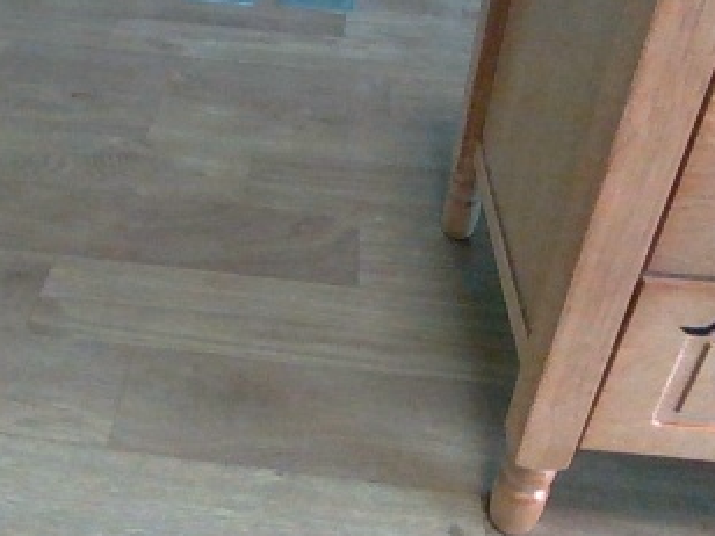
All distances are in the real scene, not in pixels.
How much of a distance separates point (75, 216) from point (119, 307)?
15.5cm

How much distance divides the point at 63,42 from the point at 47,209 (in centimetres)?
41.7

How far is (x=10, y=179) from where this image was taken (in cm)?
100.8

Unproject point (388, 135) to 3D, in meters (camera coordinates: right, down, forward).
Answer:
(0.038, -0.167, 1.168)

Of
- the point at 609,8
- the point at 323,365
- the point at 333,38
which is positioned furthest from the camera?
the point at 333,38

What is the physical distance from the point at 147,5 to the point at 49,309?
70.9cm

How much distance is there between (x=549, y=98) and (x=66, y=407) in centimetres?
45.8

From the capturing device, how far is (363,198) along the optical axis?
1.057m

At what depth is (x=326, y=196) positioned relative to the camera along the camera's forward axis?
41.28 inches

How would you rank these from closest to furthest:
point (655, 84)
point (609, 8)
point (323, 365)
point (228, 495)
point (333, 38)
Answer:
point (655, 84)
point (609, 8)
point (228, 495)
point (323, 365)
point (333, 38)

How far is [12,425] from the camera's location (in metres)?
0.745

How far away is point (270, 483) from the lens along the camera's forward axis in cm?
73.7

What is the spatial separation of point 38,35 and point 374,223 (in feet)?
2.046

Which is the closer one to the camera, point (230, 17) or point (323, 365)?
point (323, 365)

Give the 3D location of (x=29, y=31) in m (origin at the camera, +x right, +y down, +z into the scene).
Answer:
(-0.485, -0.349, 1.298)

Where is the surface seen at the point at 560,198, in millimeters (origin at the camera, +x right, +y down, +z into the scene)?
(127, -46, 608)

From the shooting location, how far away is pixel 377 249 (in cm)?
98.7

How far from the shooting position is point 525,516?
2.327ft

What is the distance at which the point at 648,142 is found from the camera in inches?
19.20

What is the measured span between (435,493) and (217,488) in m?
0.168

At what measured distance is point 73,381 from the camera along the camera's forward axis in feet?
2.599

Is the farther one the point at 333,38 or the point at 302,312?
the point at 333,38

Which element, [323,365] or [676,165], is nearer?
[676,165]
